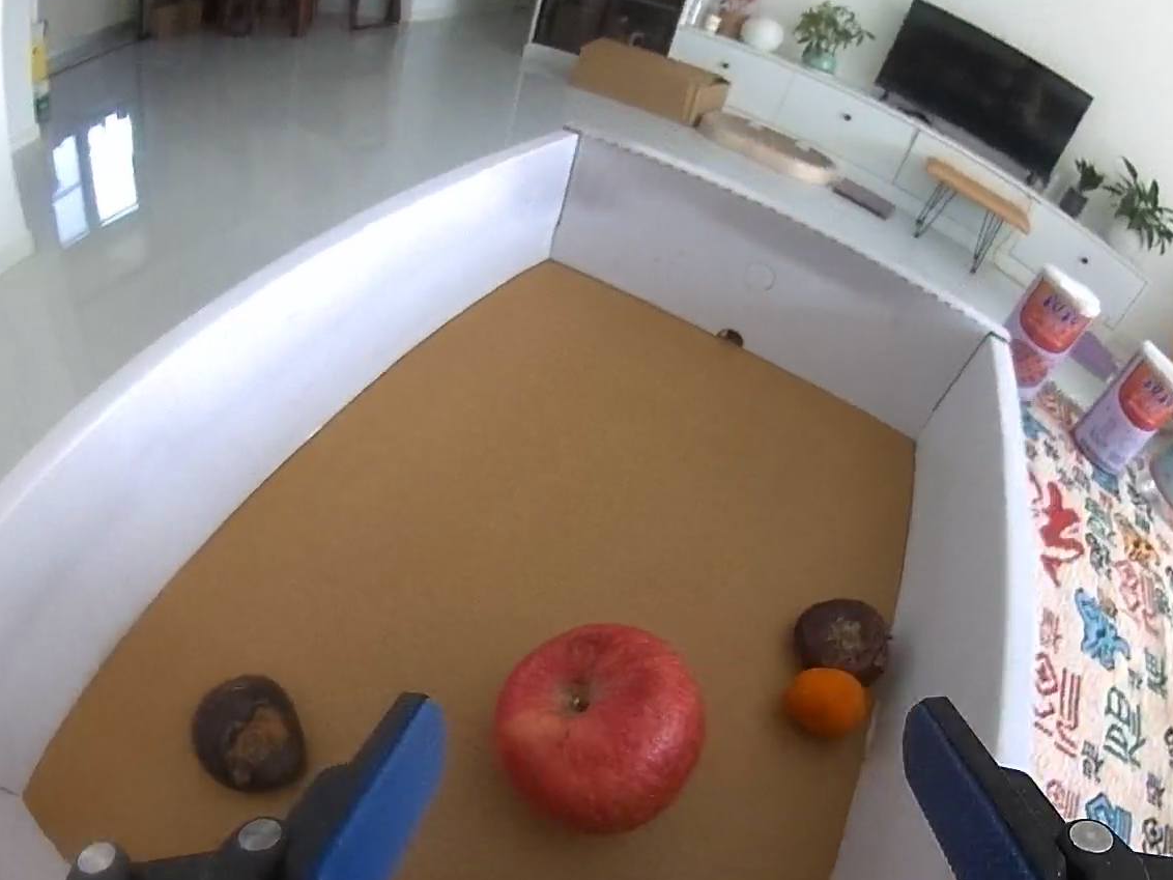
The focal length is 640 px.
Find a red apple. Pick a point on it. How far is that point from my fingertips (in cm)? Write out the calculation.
Where the fingertips would meet: at (669, 694), depth ≈ 13.1 cm
Red apple: at (601, 722), depth ≈ 18.1 cm
Forward = object depth - fingertip depth = 18.1 - 13.1 = 5.0 cm
Right of the fingertips ≈ -2.0 cm
Down from the fingertips ≈ 2.2 cm
Total distance = √(forward² + right² + down²) = √(5.0² + (-2.0)² + 2.2²) = 5.8 cm
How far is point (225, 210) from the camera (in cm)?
125.8
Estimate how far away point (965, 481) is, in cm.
29.6
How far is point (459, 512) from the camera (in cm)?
27.3
